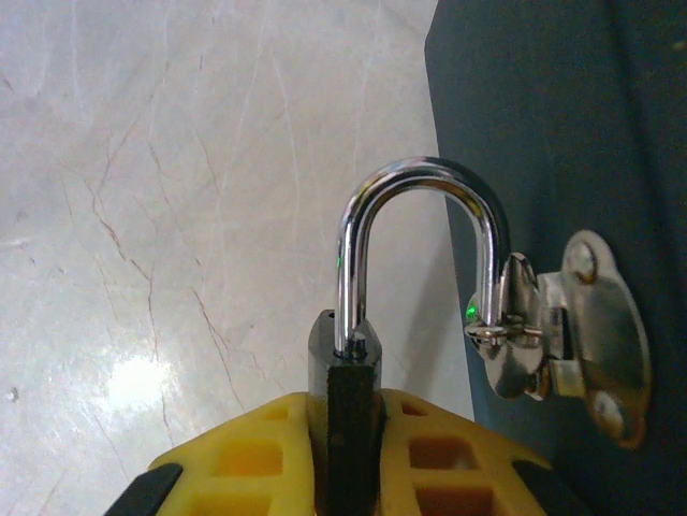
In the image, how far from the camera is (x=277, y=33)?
14.0 cm

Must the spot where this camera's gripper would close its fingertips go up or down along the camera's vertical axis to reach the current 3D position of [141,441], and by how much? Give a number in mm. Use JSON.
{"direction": "down", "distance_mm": 22}

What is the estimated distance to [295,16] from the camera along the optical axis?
0.459 feet

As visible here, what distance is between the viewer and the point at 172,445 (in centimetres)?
13.1

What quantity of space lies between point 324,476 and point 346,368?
0.064ft

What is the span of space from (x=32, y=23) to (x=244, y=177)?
103 millimetres

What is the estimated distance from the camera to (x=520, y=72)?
0.224 ft

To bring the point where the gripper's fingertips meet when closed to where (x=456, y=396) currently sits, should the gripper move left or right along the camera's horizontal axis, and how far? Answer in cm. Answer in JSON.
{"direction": "right", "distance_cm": 3.3}

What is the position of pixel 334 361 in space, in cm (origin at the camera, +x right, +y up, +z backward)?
(-0.1, -1.6, -6.5)

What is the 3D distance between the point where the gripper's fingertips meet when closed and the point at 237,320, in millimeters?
54

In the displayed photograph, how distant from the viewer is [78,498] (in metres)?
0.133

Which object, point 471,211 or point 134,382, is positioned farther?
point 134,382

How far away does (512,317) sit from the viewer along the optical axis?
6.5 centimetres

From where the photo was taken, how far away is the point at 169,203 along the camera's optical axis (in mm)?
139

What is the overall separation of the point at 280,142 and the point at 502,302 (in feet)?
0.308

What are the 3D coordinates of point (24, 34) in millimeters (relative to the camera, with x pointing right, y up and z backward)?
(-115, 82, -154)

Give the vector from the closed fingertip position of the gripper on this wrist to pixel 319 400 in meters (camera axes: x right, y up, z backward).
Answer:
(-0.005, 0.012, 0.025)

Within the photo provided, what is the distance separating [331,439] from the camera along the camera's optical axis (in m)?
0.066

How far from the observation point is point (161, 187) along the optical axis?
0.140m

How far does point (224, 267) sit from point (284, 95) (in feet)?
0.194

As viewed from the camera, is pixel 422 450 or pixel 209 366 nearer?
pixel 422 450

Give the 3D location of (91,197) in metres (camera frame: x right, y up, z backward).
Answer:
(-0.084, 0.021, -0.143)

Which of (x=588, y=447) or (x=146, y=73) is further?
(x=146, y=73)

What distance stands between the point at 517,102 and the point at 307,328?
8.5cm

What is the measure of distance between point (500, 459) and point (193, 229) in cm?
11.0
